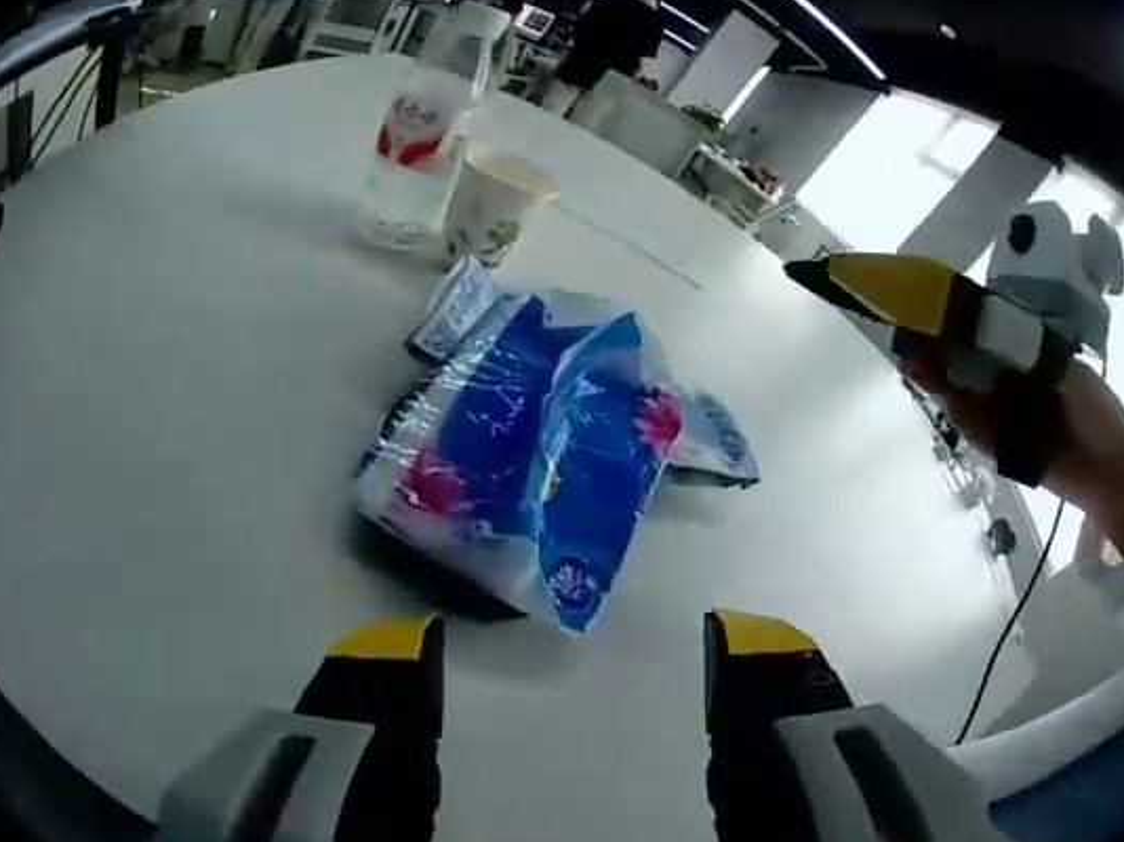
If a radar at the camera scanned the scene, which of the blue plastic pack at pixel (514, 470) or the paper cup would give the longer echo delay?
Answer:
The paper cup
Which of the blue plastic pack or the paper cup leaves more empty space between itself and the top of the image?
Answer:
The blue plastic pack
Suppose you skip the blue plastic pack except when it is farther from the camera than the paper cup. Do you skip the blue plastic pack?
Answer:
Yes
